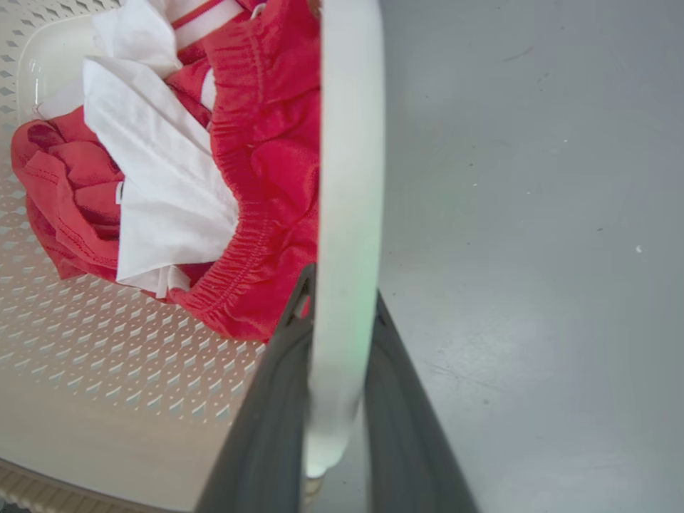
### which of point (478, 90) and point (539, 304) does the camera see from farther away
point (539, 304)

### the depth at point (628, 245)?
approximately 8.5 inches

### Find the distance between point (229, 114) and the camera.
approximately 5.6 inches

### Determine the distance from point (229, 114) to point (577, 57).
approximately 7.4 inches

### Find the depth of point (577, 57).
approximately 7.5 inches

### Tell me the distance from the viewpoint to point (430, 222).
approximately 9.2 inches

